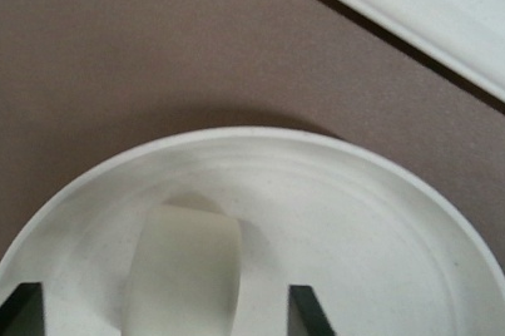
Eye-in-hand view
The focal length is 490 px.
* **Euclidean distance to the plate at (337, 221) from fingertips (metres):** 0.071
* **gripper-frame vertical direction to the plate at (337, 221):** up
